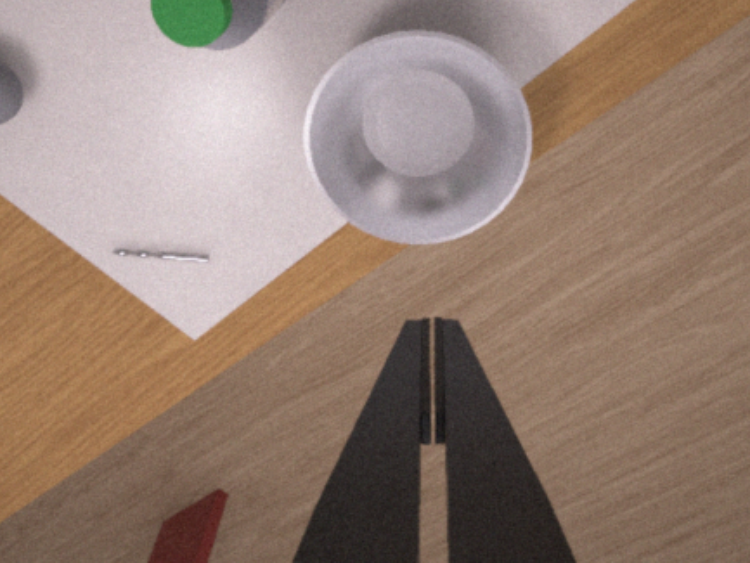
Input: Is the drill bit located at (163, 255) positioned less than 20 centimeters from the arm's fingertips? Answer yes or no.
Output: no
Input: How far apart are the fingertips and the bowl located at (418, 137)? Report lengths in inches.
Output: 10.9
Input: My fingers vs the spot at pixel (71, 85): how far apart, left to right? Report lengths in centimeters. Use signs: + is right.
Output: -21.7
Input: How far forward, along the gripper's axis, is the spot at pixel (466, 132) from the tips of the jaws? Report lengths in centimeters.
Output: 26.8
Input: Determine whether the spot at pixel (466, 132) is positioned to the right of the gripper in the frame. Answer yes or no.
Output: yes
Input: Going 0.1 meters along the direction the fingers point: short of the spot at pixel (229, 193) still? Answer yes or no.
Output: yes
